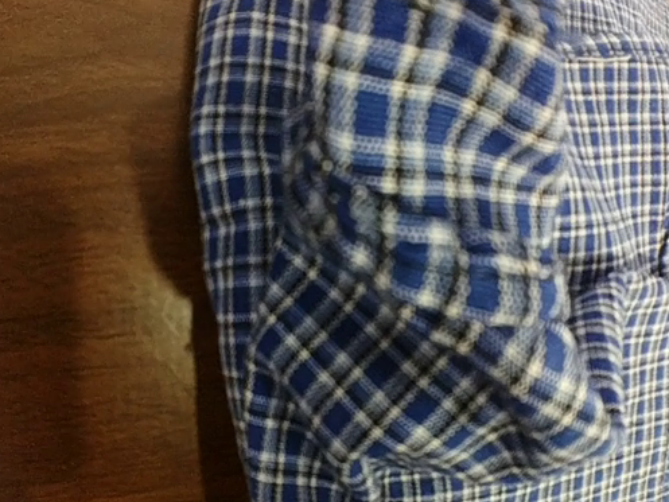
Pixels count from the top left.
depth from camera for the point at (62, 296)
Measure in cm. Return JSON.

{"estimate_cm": 7.3}

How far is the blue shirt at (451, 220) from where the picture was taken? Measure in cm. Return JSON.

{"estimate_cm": 5.8}

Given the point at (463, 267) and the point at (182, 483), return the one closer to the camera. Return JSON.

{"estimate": "point at (463, 267)"}

